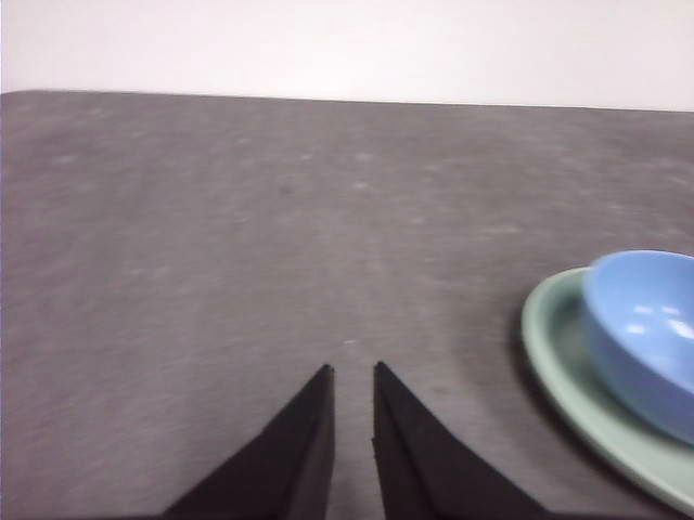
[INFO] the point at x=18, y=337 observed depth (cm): 29.2
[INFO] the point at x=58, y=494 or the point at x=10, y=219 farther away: point at x=10, y=219
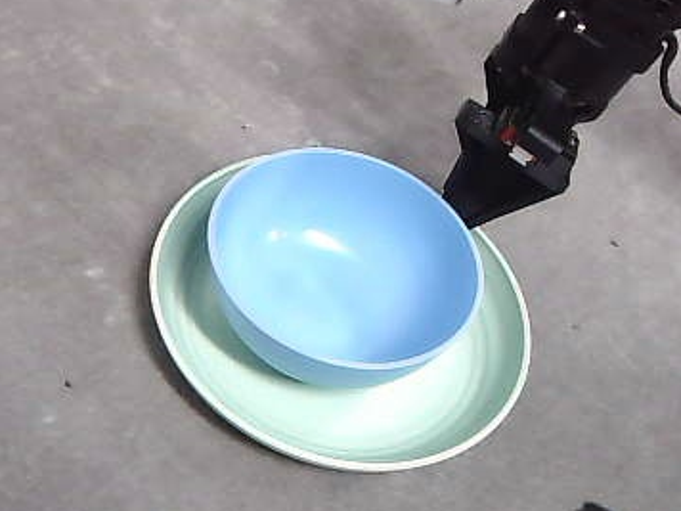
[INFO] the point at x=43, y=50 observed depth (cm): 54.0
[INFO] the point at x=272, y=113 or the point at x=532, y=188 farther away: point at x=272, y=113
